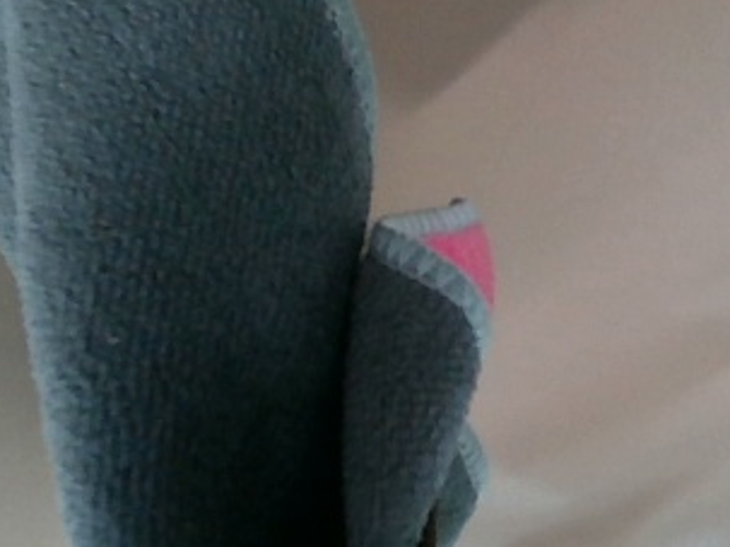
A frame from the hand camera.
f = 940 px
Out of pixel (311, 295) and pixel (622, 420), which is closer in?
A) pixel (622, 420)
B) pixel (311, 295)
=> B)
Which one is closer to the lens, the grey cloth at pixel (172, 232) or pixel (521, 473), in this image?
A) the grey cloth at pixel (172, 232)
B) pixel (521, 473)
=> A)
Range to pixel (360, 365)?
A) 14 centimeters
B) 3 centimeters
C) 6 centimeters
=> A)
Estimate the camera's range to pixel (266, 56).
A) 15 centimeters
B) 10 centimeters
=> A)
Depth to pixel (225, 92), please.
A) 8 centimeters
B) 15 centimeters
C) 4 centimeters
=> B)
Looking at this photo, what's the depth of pixel (401, 430)?
A) 24 centimeters
B) 13 centimeters
=> B)
Pixel (225, 92) to pixel (622, 420), how far?
A) 44 centimeters
B) 65 centimeters
=> A)
